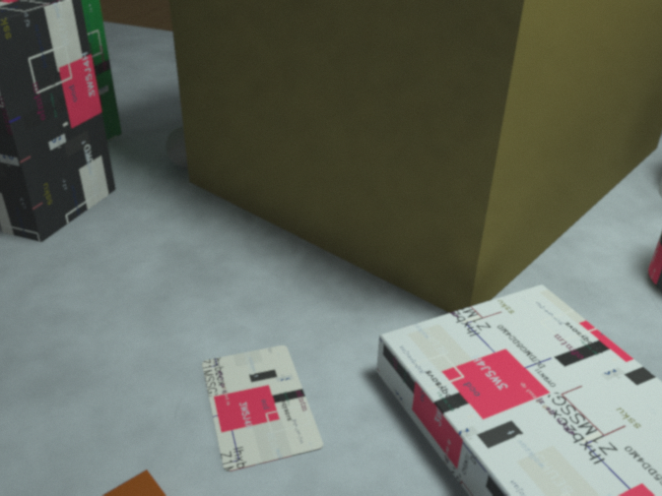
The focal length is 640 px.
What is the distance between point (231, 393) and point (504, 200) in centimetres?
20.7

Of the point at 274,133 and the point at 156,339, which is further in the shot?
the point at 274,133

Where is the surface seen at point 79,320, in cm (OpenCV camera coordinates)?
(-16.8, 4.8, 43.3)

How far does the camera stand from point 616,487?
11.53 inches

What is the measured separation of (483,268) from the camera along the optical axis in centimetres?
42.3

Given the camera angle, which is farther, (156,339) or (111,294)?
(111,294)

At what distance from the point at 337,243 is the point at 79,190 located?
0.728ft

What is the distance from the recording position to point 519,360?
363 mm

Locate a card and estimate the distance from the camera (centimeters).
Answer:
[259, 407], 37.0 centimeters

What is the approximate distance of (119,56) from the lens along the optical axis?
914 mm

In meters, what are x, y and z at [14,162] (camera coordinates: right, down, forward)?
(-0.230, -0.062, 0.475)

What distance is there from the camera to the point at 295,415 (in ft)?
1.20

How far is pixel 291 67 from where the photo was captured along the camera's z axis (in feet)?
1.49

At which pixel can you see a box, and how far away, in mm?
(33,110), 473 mm

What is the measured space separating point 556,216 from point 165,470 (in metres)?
0.34

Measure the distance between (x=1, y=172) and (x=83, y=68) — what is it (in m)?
0.10

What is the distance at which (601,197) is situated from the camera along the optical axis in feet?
1.93

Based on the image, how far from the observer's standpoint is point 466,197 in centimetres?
39.7

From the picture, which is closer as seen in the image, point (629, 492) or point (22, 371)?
point (629, 492)
